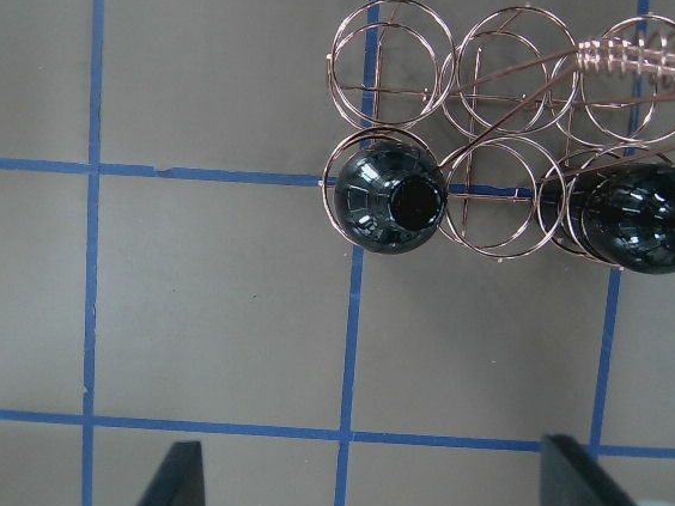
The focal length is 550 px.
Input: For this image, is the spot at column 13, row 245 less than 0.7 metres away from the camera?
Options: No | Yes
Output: Yes
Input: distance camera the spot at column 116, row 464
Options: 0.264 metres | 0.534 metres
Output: 0.534 metres
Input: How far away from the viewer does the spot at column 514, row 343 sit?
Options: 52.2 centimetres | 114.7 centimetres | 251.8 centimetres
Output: 52.2 centimetres
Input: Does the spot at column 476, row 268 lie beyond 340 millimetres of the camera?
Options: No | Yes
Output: Yes
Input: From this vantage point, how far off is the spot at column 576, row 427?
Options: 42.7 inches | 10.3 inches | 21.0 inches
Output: 21.0 inches
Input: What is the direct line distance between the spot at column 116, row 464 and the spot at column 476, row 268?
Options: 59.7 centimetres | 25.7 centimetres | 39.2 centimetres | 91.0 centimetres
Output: 39.2 centimetres
